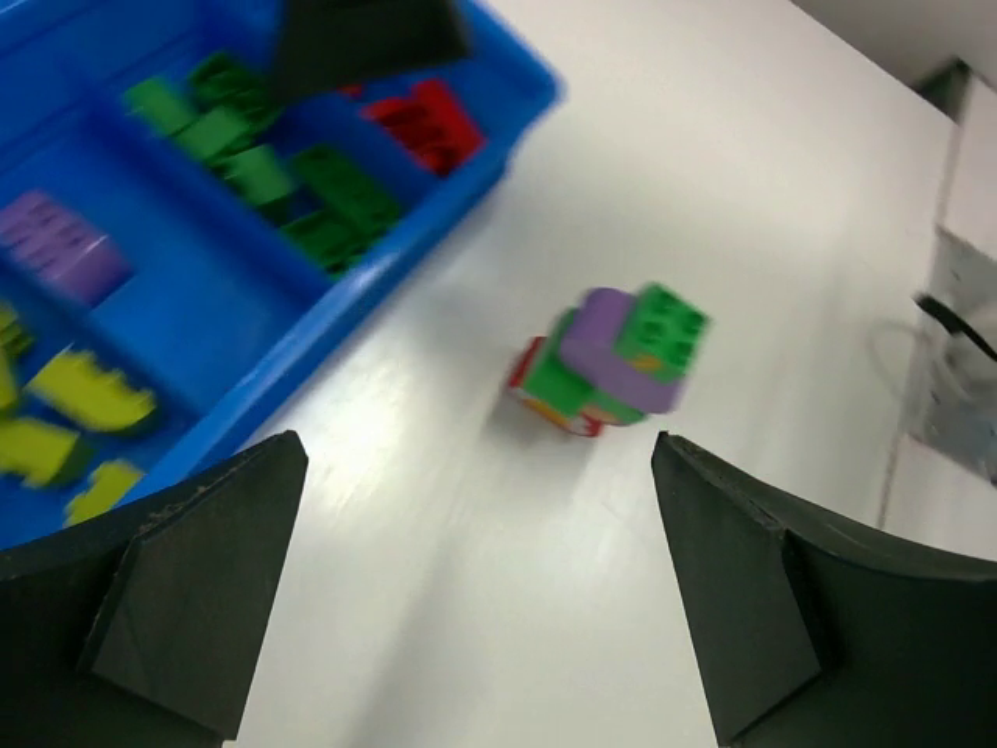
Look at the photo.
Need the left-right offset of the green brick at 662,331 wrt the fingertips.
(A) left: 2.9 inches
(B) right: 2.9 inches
(B) right: 2.9 inches
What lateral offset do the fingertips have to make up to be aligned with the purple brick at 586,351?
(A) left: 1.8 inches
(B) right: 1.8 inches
(B) right: 1.8 inches
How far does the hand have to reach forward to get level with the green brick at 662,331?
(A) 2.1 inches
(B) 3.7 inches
(B) 3.7 inches
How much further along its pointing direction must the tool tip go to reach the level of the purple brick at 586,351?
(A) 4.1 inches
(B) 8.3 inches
(A) 4.1 inches
